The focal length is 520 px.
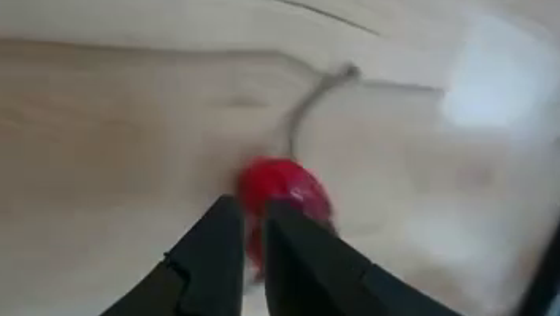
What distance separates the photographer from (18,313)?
0.309 feet

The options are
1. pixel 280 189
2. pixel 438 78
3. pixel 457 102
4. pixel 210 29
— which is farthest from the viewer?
pixel 457 102

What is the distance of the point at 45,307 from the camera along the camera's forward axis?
9.9 cm

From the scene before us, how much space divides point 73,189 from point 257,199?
1.85 inches

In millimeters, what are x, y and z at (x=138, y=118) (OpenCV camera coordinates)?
(-28, -8, 97)

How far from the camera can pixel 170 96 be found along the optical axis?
0.10m

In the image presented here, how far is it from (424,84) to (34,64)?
13.9 centimetres

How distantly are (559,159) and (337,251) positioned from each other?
1.164 feet

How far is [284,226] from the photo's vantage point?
0.09m

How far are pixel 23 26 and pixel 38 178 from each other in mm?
27

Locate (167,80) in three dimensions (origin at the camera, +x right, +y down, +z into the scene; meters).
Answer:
(-0.022, -0.015, 0.099)

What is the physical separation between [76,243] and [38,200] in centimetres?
1.4

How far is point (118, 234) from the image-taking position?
10.6 centimetres

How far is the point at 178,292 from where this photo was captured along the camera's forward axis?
0.07 meters

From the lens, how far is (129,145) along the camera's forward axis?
9.8cm

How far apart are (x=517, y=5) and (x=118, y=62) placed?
0.18 metres

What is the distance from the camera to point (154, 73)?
0.10 m

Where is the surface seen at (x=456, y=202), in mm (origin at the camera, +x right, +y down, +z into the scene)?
(82, 21, 259)

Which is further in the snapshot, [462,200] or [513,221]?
[513,221]

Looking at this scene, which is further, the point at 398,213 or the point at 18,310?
the point at 398,213

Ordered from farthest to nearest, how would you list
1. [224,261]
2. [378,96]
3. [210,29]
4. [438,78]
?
[438,78] > [378,96] > [210,29] > [224,261]

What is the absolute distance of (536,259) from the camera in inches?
18.82

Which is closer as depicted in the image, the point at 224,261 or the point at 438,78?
the point at 224,261
